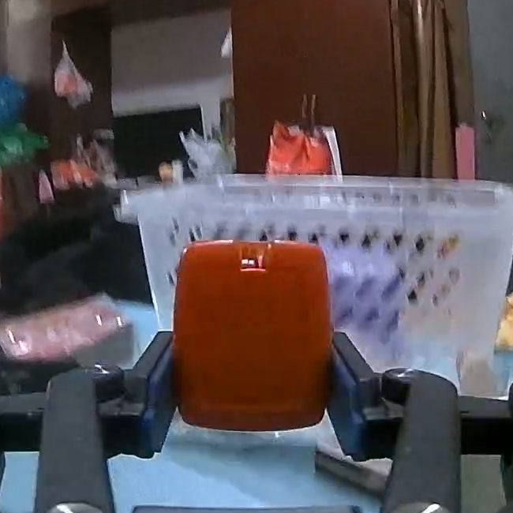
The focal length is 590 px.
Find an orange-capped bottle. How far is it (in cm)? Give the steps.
Location: (252, 334)
Edges: (251, 431), (254, 242)
Size in pixels = sqrt((254 - 251)^2 + (431 - 242)^2) = 189 px
Actual size ≈ 4.4 cm
Depth = focal length * actual size / size in pixels = 590 * 4.4 / 189 = 13.7 cm
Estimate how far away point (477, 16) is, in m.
2.44
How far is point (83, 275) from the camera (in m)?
1.36
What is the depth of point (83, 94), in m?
3.17
